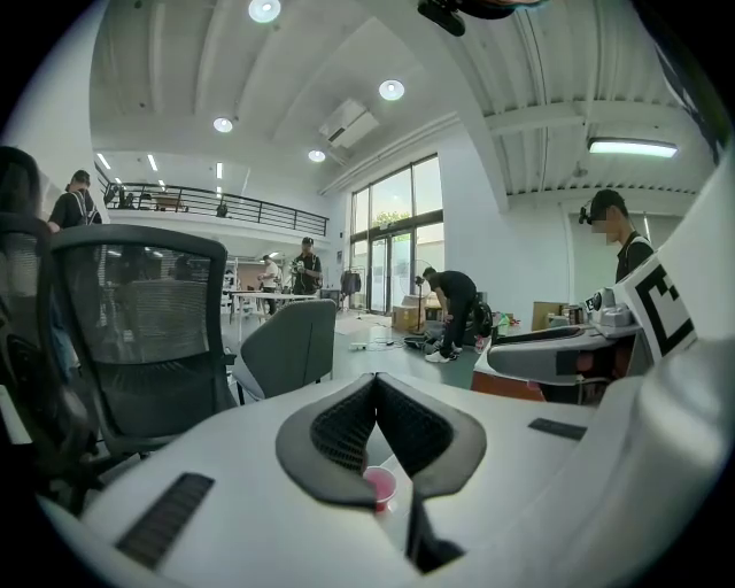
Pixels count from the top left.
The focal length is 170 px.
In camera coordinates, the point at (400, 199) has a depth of 429.3 centimetres.
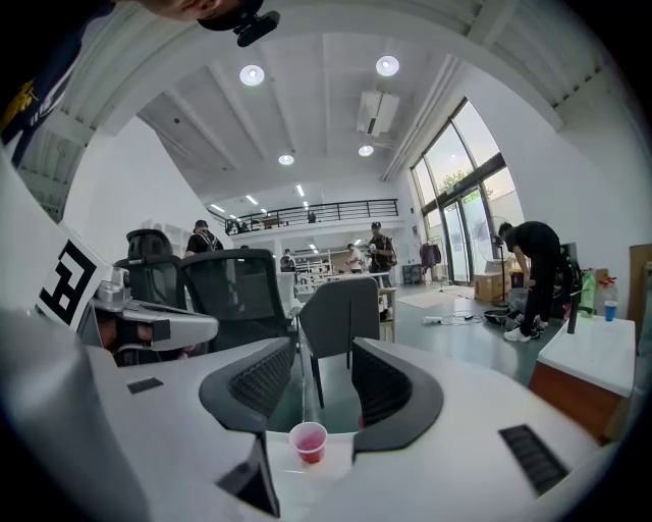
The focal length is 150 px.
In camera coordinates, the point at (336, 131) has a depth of 383.9 centimetres.
